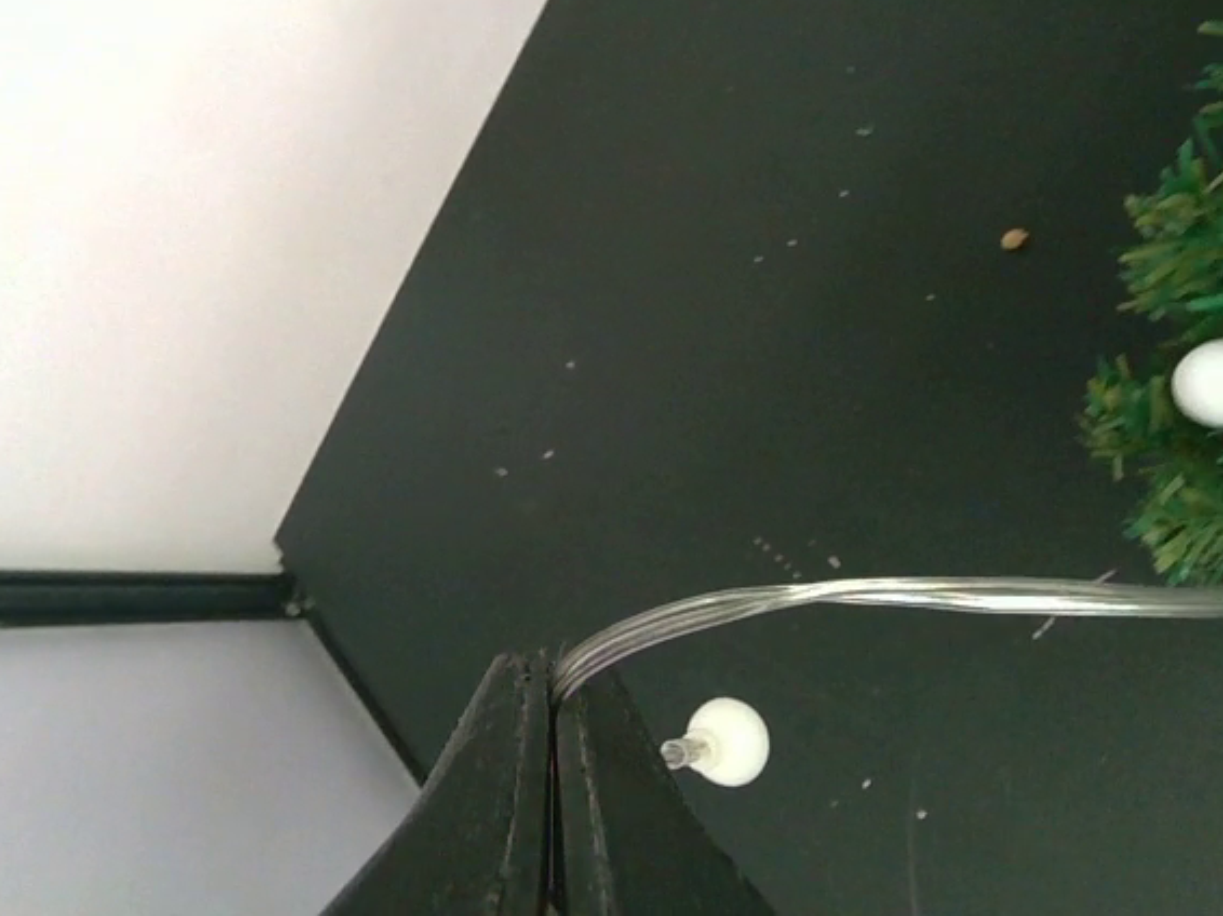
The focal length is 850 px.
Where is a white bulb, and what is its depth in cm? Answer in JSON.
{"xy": [1206, 381], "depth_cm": 15.2}
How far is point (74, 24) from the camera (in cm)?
43.7
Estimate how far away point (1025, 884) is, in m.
0.346
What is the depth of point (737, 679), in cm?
43.7
